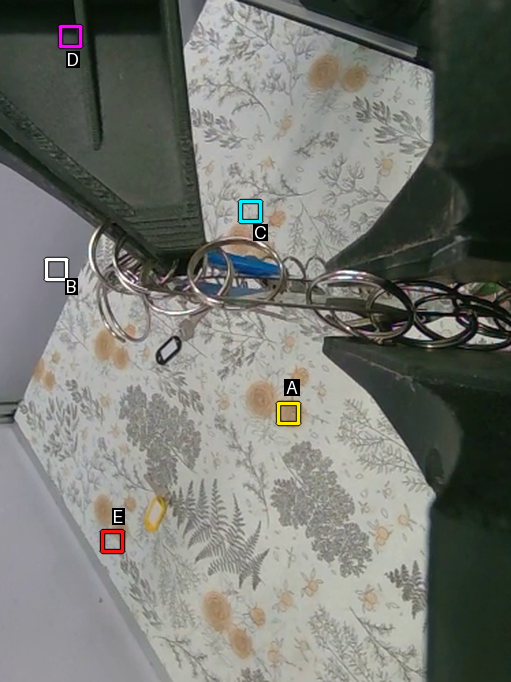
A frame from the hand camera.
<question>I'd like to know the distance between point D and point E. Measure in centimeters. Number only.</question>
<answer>68.9</answer>
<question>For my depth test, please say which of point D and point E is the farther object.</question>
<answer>point E</answer>
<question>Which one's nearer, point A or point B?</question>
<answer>point A</answer>
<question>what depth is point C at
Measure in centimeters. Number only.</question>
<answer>60.0</answer>
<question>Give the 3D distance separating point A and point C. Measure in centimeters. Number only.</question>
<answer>23.0</answer>
